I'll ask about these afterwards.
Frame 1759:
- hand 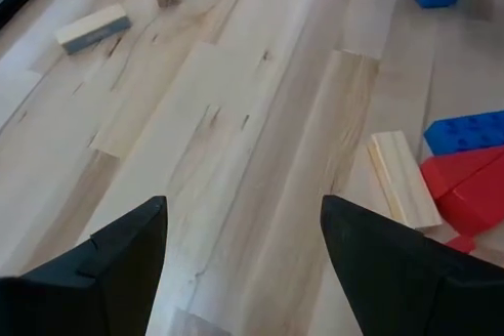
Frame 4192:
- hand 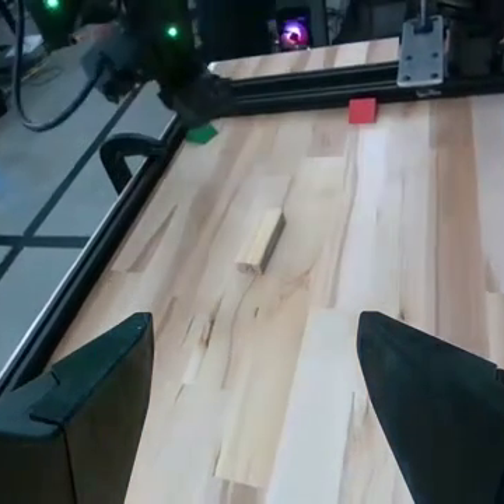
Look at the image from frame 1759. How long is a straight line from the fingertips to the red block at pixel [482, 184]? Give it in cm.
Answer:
19.4
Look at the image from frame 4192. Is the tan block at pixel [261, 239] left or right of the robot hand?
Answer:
right
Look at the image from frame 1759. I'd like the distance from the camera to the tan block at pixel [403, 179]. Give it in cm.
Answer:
23.6
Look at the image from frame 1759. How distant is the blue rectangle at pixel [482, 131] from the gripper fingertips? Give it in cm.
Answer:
22.8
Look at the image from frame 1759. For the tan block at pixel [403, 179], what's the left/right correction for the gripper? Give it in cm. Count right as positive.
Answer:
+12.6
